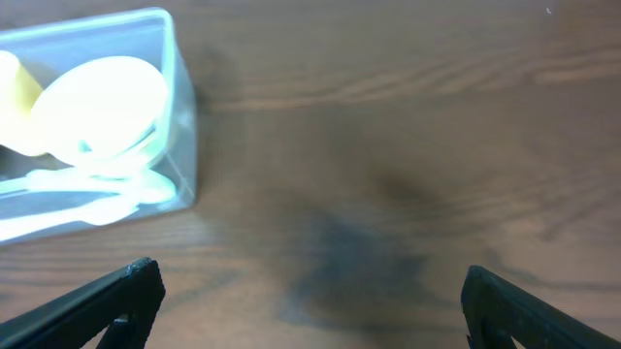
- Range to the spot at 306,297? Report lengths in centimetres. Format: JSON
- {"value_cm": 24.9}
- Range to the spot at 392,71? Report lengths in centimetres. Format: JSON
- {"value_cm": 37.7}
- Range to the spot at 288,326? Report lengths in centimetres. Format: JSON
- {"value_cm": 23.9}
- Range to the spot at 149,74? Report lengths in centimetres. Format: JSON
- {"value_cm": 30.2}
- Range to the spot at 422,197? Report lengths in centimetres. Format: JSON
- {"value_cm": 28.9}
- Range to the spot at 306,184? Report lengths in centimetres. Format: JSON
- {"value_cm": 30.3}
